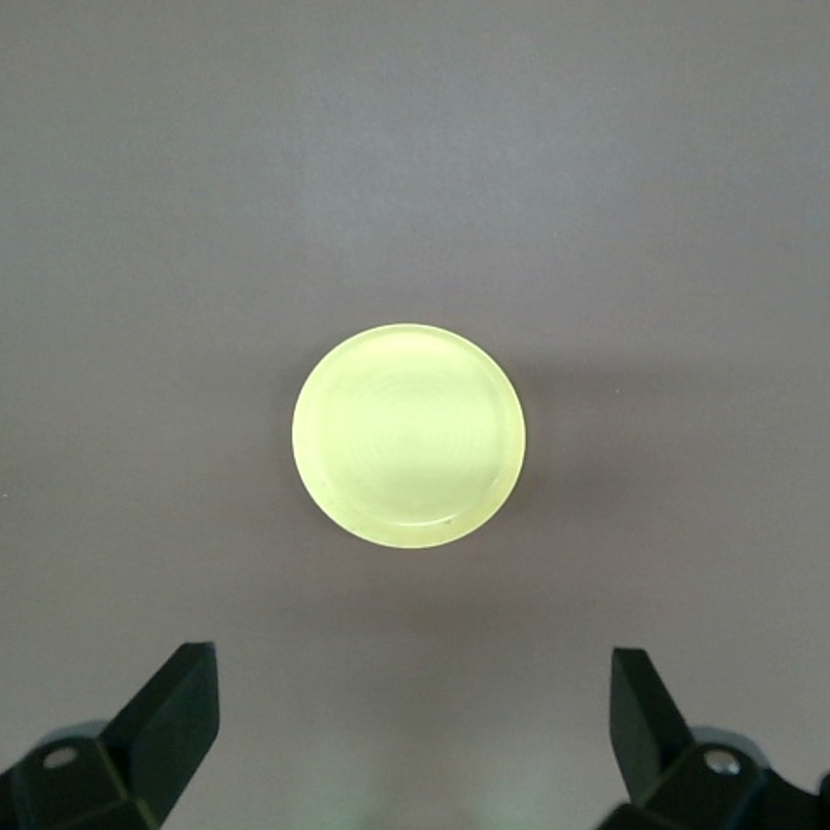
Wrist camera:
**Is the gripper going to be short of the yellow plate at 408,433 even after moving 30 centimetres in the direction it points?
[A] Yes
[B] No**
A

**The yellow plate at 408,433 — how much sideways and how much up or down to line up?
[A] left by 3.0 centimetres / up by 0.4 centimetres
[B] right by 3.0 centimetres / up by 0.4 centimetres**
A

